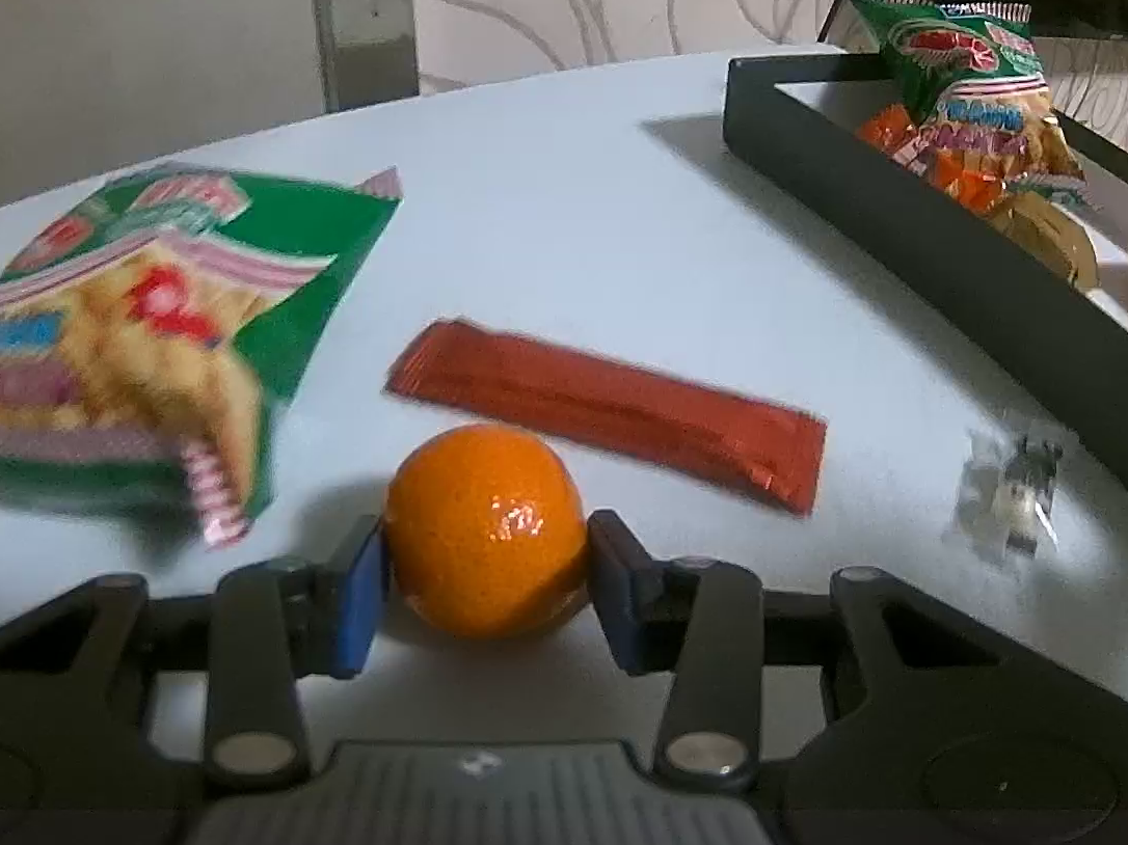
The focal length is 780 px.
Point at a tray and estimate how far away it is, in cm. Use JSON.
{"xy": [939, 225], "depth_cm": 22.9}
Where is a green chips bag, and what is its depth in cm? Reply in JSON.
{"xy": [139, 350], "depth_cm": 14.3}
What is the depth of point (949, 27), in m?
0.283
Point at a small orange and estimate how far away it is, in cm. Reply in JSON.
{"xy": [487, 526], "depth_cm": 12.7}
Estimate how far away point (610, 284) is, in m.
0.256
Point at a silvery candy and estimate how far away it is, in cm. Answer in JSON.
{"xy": [1012, 495], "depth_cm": 16.7}
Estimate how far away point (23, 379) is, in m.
0.149
